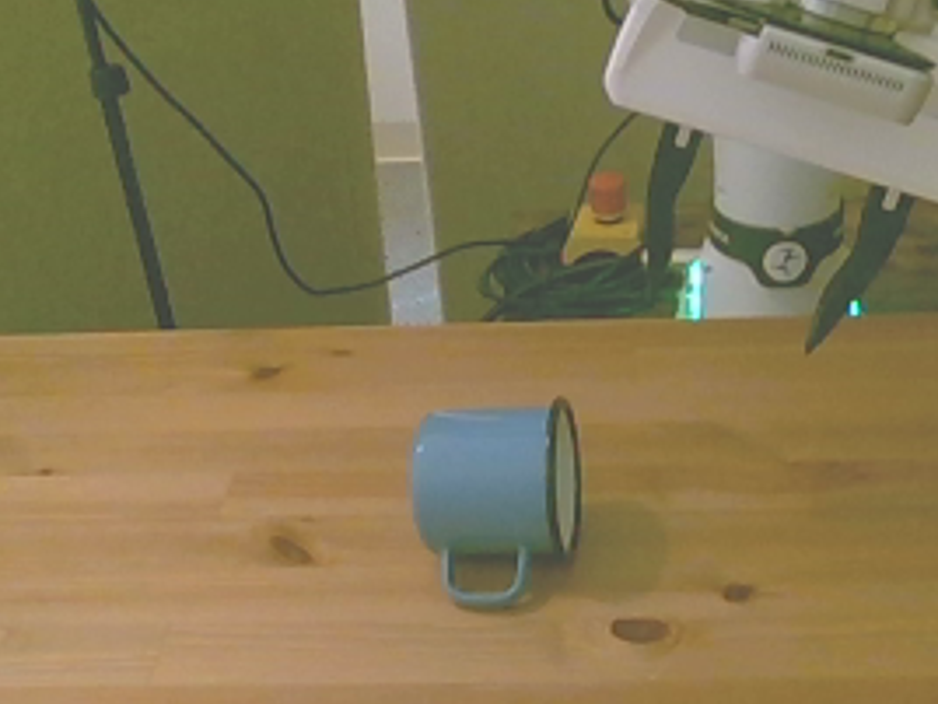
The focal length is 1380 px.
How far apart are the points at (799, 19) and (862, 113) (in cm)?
5.6
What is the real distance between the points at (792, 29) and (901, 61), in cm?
5.3
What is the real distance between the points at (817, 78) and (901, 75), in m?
0.04
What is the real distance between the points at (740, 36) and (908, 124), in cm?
9.1
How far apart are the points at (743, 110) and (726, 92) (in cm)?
1.2
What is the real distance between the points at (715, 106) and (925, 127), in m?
0.10
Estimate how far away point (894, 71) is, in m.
0.66
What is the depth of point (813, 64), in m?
0.66
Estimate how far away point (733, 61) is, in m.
0.66
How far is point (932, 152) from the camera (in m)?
0.67
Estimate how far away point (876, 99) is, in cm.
66.0
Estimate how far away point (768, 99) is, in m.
0.67
